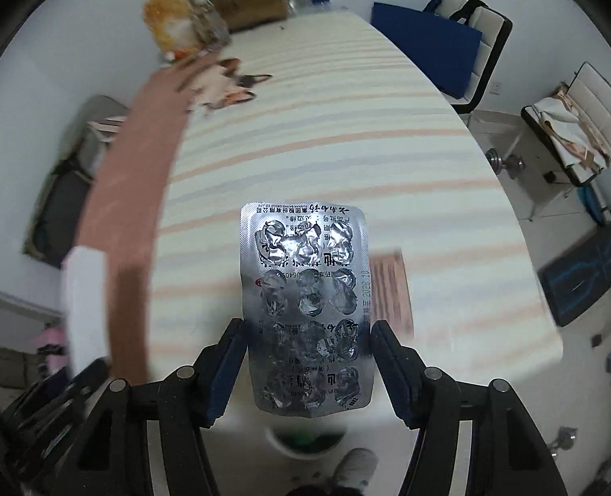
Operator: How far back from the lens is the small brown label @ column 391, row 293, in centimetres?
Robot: 19.6cm
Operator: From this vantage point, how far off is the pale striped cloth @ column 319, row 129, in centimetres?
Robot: 28.7cm
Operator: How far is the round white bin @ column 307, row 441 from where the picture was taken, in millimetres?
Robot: 159mm
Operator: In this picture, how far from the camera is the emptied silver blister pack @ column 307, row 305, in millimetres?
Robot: 102mm
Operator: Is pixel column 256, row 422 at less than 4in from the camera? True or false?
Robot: False
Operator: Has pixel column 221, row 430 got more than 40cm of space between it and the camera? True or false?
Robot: False
